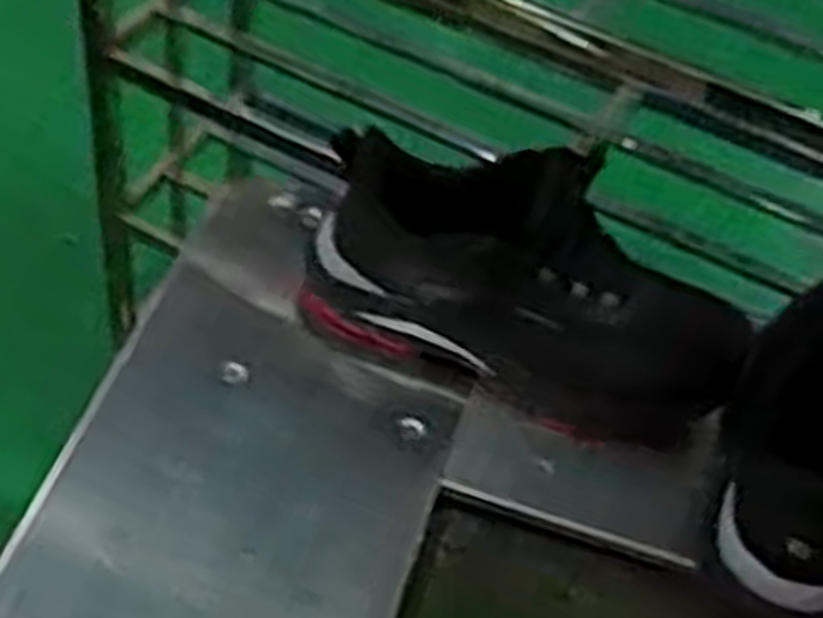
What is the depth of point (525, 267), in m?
0.780
